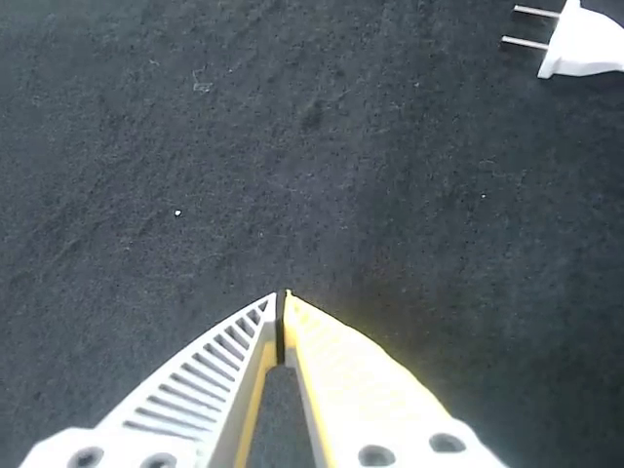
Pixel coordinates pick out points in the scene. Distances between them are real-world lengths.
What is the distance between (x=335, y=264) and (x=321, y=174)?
0.111 ft

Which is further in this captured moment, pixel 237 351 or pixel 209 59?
pixel 209 59

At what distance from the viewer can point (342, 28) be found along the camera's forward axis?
0.568ft

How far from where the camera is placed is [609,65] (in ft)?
0.460

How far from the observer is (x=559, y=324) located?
0.134m

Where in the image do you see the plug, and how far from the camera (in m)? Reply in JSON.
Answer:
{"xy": [583, 40], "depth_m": 0.140}

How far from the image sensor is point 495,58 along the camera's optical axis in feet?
0.513

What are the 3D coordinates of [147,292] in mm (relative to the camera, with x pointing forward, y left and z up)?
(168, 58, -24)

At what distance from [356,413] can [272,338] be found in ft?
0.125

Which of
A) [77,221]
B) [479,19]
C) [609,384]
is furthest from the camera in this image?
[77,221]

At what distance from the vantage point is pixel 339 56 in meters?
0.171

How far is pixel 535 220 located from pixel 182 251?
0.123 meters

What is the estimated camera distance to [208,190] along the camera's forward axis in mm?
172

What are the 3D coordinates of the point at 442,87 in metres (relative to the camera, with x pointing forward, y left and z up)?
(0.159, -0.050, 0.050)

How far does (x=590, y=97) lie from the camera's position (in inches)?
5.75

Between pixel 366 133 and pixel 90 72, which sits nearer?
pixel 366 133

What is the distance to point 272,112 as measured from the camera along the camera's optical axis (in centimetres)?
17.2

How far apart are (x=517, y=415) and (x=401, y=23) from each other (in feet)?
0.457
